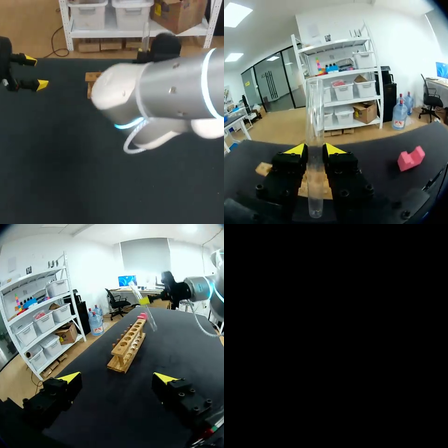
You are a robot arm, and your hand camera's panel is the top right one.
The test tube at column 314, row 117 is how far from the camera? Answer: around 9.4 cm
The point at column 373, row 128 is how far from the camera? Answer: around 165.9 cm
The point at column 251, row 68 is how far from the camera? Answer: around 281.1 cm
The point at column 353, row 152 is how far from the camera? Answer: around 31.4 cm
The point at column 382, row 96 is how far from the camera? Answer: around 139.5 cm
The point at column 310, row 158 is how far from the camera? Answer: around 9.2 cm
